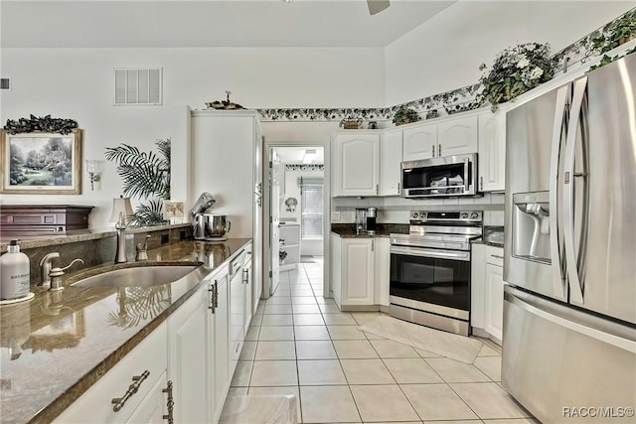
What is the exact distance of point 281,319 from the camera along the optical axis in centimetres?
333

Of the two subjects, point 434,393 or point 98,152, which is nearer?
point 434,393

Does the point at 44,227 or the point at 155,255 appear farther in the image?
the point at 44,227

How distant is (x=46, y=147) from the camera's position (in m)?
4.09

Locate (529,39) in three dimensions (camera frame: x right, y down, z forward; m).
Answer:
(1.95, -1.60, 2.85)

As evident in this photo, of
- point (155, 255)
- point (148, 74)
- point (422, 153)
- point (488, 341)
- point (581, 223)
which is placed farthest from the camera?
point (148, 74)

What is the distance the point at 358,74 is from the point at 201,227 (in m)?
2.83

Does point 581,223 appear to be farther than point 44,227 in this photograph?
No

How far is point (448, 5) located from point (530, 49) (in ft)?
3.86

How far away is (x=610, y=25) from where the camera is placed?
83.8 inches

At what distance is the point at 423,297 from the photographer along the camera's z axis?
10.4 feet

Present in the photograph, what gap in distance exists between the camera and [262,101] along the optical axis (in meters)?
4.09

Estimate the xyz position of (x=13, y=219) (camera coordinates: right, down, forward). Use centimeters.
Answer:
(-366, 10, 372)

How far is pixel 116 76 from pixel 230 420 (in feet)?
14.4

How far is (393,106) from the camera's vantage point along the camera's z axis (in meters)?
4.04

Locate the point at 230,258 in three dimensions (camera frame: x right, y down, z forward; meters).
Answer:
(-0.53, 0.28, 1.86)

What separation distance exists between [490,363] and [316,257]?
5.74 m

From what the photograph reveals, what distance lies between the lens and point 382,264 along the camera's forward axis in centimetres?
352

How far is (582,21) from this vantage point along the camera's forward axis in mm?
2381

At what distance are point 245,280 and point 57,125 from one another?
362 centimetres

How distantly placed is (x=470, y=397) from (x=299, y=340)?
1.41m

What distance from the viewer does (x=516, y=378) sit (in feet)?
5.86

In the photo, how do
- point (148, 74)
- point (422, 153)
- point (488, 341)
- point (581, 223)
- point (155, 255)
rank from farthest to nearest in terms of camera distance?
point (148, 74) → point (422, 153) → point (488, 341) → point (155, 255) → point (581, 223)
